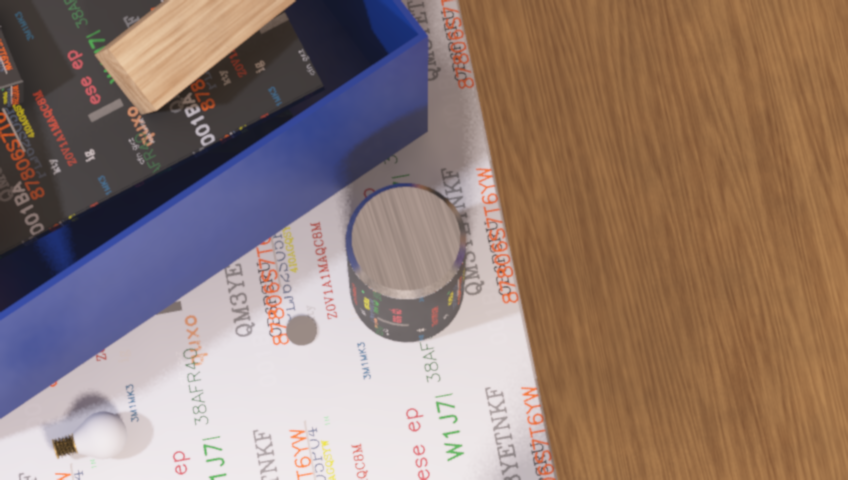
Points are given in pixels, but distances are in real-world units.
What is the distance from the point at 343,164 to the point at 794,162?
0.947 m

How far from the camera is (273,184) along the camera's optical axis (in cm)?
165.5

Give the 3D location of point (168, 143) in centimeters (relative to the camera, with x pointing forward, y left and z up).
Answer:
(165.0, 15.7, 5.9)

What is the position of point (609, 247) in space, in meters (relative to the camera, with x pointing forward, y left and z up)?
(2.540, -0.176, -0.007)

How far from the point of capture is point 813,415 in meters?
2.491

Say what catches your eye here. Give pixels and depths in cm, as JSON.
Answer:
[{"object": "coin", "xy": [301, 330], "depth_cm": 172.2}, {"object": "can", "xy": [406, 262], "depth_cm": 162.3}]

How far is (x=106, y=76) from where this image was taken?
1660 millimetres

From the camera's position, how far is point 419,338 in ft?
5.614

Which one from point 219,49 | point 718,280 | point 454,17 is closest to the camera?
point 219,49

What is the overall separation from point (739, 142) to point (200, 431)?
0.998m

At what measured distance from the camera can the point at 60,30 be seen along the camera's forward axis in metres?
1.667

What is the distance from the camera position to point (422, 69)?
64.93 inches

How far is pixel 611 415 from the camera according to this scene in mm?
2491

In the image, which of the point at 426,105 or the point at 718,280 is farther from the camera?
the point at 718,280

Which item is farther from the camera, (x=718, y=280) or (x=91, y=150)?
(x=718, y=280)

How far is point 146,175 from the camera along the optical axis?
164.7 cm

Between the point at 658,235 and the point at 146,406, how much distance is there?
931mm

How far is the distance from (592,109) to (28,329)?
1.079m
